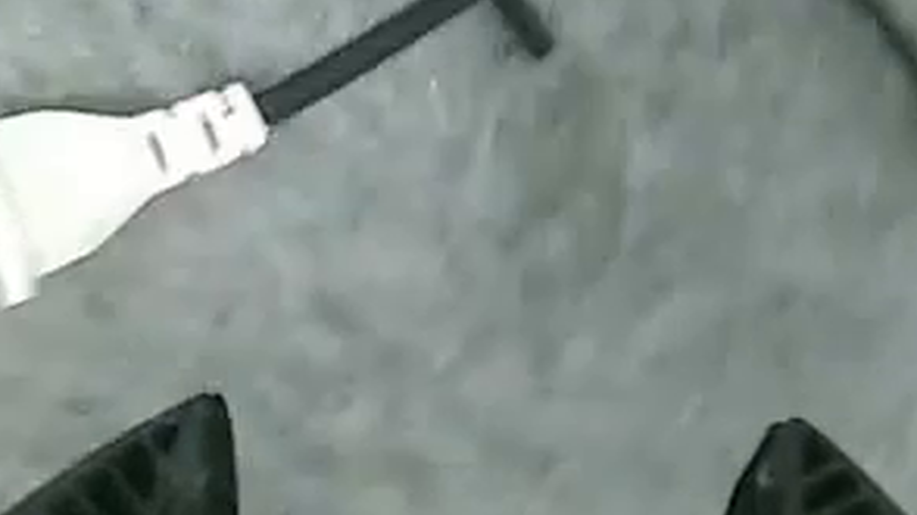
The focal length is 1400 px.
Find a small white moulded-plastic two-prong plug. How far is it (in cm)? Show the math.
Location: (48, 185)
Edge pixels: (9, 116), (94, 247)
Span in pixels = √((94 − 9)² + (247 − 116)²) = 156 px
True span ≈ 2.1 cm
Depth = focal length × true span / span in pixels = 1400 × 2.1 / 156 = 18.8 cm
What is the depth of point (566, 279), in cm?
20.4
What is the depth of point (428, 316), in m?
0.20
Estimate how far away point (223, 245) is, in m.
0.19
